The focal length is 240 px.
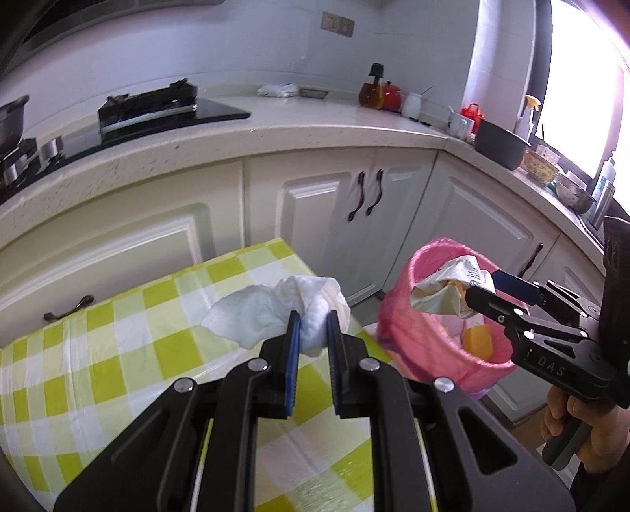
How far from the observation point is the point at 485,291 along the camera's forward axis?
0.148 meters

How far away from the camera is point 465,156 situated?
1.774ft

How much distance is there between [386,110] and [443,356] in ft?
3.043

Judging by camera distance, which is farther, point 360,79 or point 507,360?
point 360,79

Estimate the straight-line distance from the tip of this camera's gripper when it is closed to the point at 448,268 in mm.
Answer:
128

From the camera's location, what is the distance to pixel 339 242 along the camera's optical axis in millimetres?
619

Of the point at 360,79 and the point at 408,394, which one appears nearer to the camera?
the point at 408,394

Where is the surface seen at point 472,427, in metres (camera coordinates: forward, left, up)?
(0.049, -0.048, -0.051)

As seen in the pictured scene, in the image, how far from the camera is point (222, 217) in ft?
1.207

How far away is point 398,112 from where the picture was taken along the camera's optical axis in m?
0.827

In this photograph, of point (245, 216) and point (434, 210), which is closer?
point (245, 216)

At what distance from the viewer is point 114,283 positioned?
0.296 m

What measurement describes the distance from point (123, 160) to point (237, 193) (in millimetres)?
189

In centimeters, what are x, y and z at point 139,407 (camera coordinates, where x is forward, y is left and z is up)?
(18.3, 19.8, -16.7)

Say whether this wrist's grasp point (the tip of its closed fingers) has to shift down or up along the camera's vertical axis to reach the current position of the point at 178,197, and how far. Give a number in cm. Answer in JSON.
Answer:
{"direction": "up", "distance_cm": 12.2}

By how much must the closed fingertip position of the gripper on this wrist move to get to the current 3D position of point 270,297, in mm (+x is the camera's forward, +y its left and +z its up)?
(1, 24, 14)

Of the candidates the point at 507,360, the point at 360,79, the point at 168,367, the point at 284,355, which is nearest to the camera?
the point at 284,355

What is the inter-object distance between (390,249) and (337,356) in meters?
0.813

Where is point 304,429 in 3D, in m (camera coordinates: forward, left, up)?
(0.209, 0.009, -0.178)

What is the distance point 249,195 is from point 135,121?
287mm

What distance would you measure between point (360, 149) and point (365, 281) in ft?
1.777

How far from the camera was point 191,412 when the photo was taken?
56 millimetres

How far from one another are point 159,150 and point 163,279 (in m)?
0.200

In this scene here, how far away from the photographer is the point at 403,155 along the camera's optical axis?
543 mm

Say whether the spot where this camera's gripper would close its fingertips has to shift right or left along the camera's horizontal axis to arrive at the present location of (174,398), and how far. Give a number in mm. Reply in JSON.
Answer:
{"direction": "left", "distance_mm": 44}

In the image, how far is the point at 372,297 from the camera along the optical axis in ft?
3.440

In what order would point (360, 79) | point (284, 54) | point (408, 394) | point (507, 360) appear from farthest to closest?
point (360, 79)
point (284, 54)
point (507, 360)
point (408, 394)
